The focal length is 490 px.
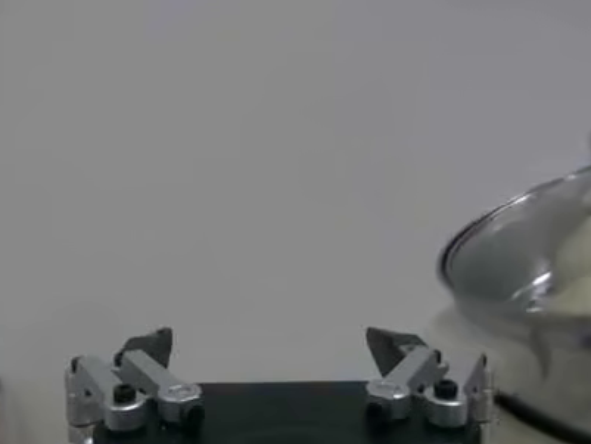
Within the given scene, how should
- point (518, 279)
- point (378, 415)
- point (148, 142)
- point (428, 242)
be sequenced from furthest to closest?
point (428, 242), point (148, 142), point (518, 279), point (378, 415)

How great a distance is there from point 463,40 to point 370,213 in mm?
230

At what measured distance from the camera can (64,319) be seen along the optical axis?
0.571 meters

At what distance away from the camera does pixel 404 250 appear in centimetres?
61.2

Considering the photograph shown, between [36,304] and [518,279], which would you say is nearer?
[518,279]

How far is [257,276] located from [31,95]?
345 millimetres

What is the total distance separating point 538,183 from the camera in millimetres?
626

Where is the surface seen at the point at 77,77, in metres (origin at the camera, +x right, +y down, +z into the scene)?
(-0.256, -0.170, 0.543)

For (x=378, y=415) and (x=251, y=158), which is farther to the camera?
(x=251, y=158)

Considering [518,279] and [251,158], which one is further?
[251,158]

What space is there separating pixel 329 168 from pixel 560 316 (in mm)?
383

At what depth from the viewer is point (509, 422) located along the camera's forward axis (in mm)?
293

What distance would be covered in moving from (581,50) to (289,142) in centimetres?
37.0

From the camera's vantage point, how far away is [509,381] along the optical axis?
0.261 metres

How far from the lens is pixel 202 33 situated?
55.3 cm

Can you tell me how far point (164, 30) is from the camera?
547 mm

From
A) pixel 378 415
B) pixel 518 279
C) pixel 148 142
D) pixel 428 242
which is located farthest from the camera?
pixel 428 242

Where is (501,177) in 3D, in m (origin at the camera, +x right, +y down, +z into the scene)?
(0.249, -0.054, 0.618)

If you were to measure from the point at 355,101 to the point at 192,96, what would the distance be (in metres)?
0.193

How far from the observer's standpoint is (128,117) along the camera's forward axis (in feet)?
1.823

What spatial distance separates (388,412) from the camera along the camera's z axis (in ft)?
0.506

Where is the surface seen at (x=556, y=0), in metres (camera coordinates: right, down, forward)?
(0.308, -0.263, 0.607)

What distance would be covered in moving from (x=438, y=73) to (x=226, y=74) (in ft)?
0.826
